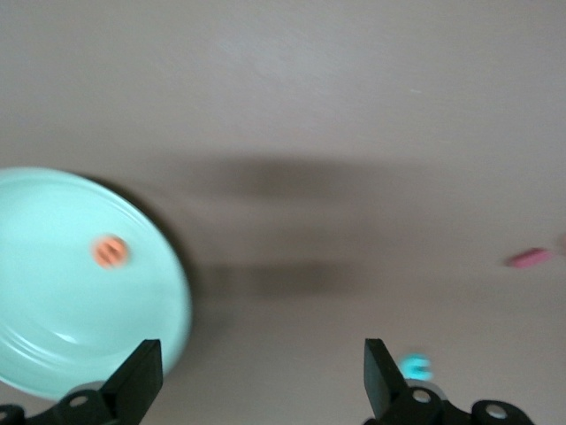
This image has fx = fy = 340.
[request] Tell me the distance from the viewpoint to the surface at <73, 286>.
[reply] 287 mm
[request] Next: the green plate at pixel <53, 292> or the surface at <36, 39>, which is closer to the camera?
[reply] the surface at <36, 39>
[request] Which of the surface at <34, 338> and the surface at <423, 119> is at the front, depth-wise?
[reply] the surface at <423, 119>
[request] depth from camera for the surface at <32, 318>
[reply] 295 mm
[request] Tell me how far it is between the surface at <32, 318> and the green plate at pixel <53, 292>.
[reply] 33 mm
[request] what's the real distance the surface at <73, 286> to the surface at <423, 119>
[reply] 312 mm
